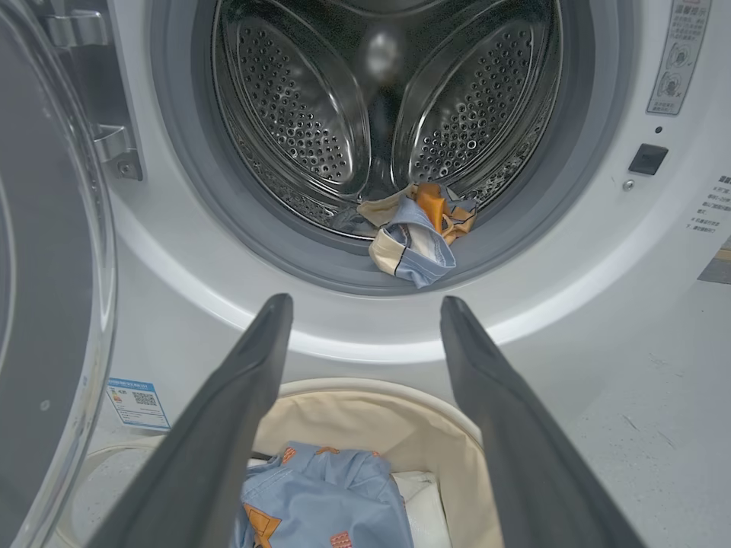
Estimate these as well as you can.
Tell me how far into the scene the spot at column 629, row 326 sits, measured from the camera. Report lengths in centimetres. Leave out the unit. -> 35.1
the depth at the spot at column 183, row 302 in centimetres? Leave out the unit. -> 34.8
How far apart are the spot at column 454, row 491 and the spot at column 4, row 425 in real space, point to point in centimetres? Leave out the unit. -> 38.5
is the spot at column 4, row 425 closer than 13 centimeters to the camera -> no
